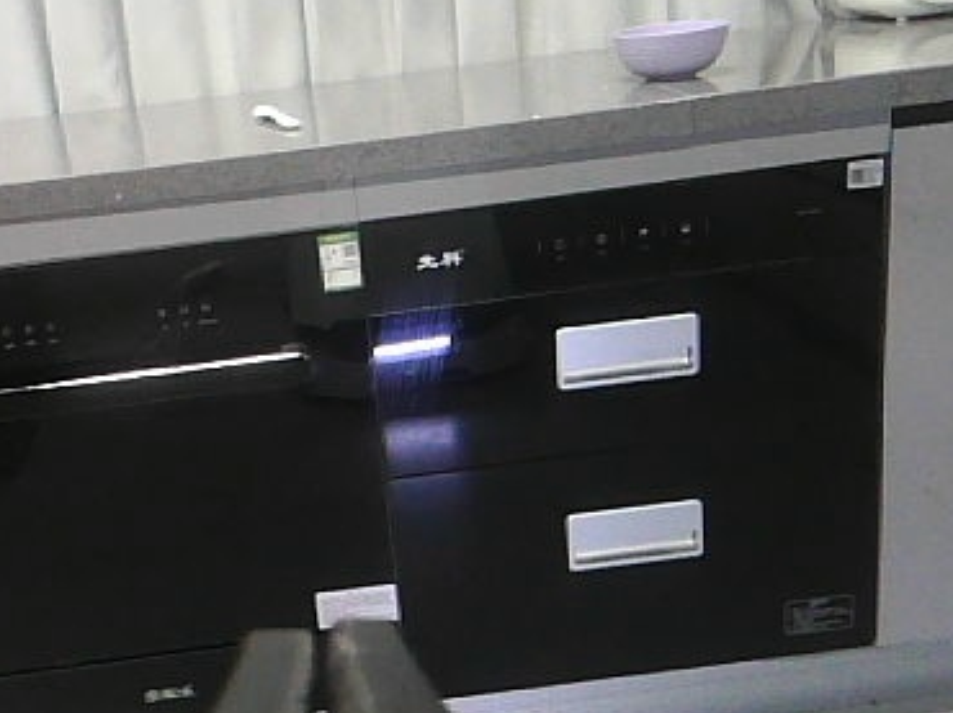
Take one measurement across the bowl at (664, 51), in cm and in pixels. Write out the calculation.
True size ≈ 11.7 cm
Edge pixels: (616, 51), (722, 51)
Size in pixels = 722 − 616 = 106 px
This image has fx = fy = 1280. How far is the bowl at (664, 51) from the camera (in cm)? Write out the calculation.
Depth = focal length × true size ÷ size in pixels = 1280 × 11.7 ÷ 106 = 141.3 cm
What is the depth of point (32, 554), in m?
1.509
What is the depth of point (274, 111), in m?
1.595
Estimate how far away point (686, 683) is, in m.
1.630
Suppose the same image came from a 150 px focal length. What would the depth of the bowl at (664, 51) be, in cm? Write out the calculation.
Depth = focal length × true size ÷ size in pixels = 150 × 11.7 ÷ 106 = 16.6 cm
